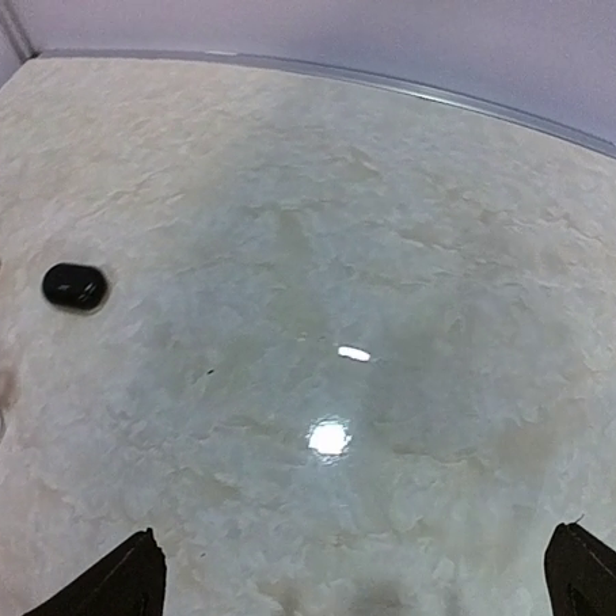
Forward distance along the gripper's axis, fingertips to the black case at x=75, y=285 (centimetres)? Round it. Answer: 26 centimetres forward.
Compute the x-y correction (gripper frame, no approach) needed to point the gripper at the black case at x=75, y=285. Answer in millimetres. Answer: Shift 233 millimetres to the left and 27 millimetres down.
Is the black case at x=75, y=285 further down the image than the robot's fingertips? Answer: No.
